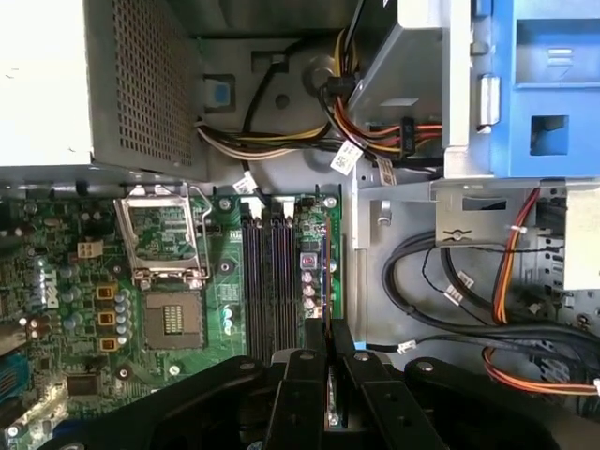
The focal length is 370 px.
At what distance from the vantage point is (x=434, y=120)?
23.8cm

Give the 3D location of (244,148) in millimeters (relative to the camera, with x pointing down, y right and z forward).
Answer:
(-54, -38, 247)

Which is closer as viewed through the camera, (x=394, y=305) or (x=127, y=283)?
(x=127, y=283)

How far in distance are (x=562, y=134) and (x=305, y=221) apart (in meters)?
0.170

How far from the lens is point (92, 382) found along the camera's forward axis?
0.862 feet

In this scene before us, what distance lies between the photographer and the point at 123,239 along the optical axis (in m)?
0.255

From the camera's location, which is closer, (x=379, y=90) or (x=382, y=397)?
(x=382, y=397)

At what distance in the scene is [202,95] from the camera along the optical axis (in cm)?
24.9

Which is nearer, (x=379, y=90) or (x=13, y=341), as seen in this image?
(x=379, y=90)

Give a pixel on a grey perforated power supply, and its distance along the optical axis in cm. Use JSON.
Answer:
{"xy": [141, 84], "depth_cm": 14.8}

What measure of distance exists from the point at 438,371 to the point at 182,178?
16.1 centimetres

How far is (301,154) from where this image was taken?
10.34 inches

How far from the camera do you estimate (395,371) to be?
112 mm

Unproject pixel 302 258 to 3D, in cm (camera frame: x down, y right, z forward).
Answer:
(2.0, 0.1, 25.1)

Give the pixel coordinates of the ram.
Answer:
(327, 280)

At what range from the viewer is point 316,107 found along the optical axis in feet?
0.854

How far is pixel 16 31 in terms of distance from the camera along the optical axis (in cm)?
10.6

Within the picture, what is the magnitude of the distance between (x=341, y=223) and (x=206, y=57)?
149mm

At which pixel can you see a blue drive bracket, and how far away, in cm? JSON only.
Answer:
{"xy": [544, 84], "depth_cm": 9.8}

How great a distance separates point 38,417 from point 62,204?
0.155 m
